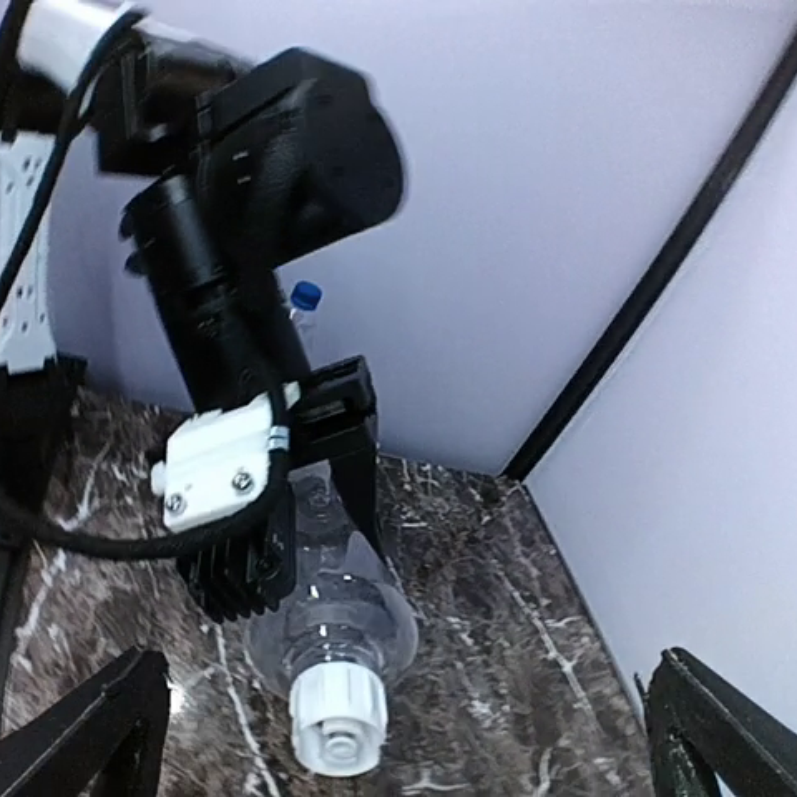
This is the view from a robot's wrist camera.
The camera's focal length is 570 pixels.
Operator: How far is the bottle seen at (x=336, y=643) from the closed-fingertip point along each camera axis (x right, y up, z backward)? Report x, y, z in cm, measured from the fingertips.
Robot: (-2.5, -3.1, -8.7)
